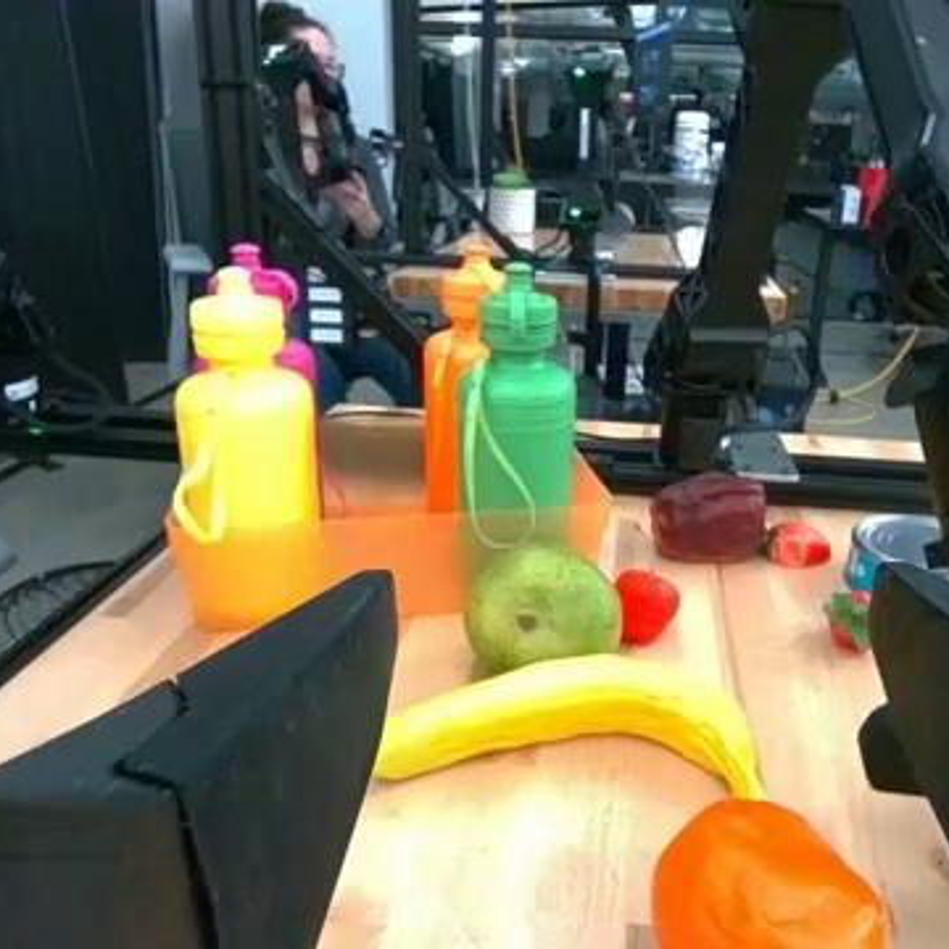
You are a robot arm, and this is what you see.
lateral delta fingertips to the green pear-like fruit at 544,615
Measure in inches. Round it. Estimate: 1 in to the left.
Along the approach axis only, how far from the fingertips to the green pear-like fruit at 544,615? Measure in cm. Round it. Approx. 27 cm.
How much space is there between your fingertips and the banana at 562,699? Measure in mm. Close to 300 mm.
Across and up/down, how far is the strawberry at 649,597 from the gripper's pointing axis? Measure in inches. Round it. Move the gripper 1 in to the right and 7 in down.
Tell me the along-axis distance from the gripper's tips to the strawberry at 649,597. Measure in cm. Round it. Roughly 34 cm.
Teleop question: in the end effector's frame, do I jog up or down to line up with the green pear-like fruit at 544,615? You'd move down.
